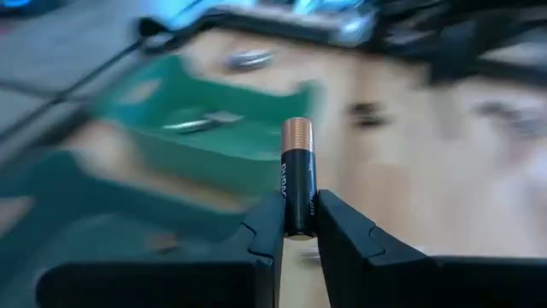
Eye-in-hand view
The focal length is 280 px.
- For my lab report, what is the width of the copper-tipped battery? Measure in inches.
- That'd be about 0.5in.
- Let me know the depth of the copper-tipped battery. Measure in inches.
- About 3.9in.
